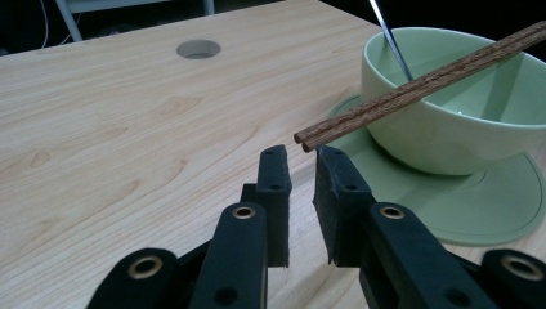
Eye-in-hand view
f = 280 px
[INFO] depth to the chopsticks near 419,88: 14.1 centimetres.
[INFO] front-most of the spot at 258,35, the spot at 88,198: The spot at 88,198.
[INFO] distance from the chopsticks near 419,88 to the spot at 76,259: 19.9 centimetres.
[INFO] depth reading for the spot at 74,61: 28.7 centimetres.
[INFO] camera-to-spot at 379,140 distance: 19.3 centimetres.
[INFO] the spot at 76,259 depth value: 14.7 centimetres.
[INFO] distance the spot at 146,204 to the spot at 379,140: 15.8 centimetres.
[INFO] 3D distance between the spot at 88,198 and the spot at 74,61: 19.2 centimetres.
